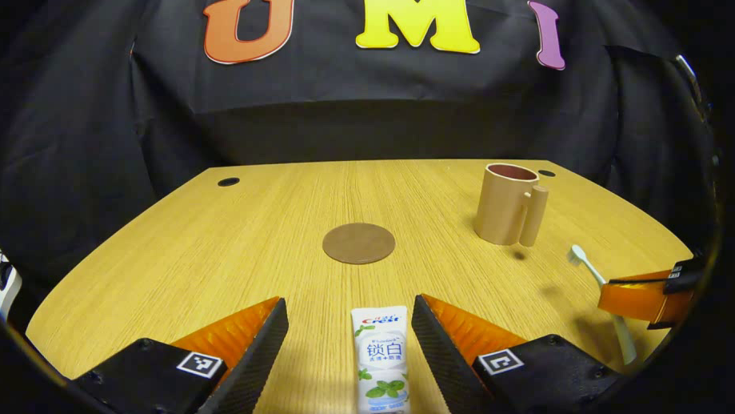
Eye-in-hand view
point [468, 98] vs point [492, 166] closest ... point [492, 166]
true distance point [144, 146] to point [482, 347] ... 82.9 cm
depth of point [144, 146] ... 49.5 cm
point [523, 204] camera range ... 26.6 cm
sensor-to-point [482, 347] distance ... 9.0 cm
